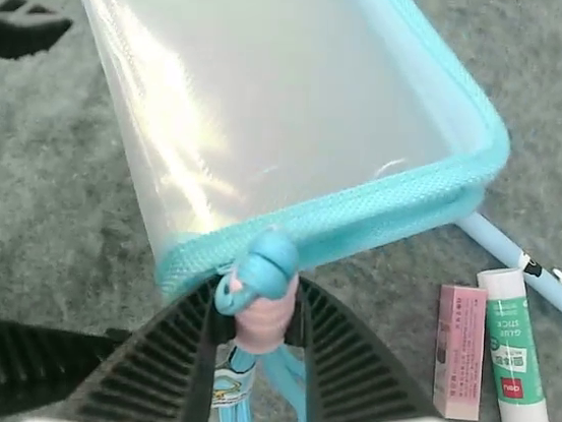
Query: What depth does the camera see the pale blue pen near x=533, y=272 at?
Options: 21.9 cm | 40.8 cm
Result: 21.9 cm
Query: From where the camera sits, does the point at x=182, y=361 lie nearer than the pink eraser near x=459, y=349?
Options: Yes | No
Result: Yes
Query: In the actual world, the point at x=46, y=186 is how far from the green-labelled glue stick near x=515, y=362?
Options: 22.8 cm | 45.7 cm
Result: 22.8 cm
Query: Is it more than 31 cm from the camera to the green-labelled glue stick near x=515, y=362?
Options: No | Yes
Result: No
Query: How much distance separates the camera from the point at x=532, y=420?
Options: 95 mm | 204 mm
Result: 204 mm
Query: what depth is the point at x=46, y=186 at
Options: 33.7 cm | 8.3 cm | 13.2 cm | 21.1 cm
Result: 21.1 cm
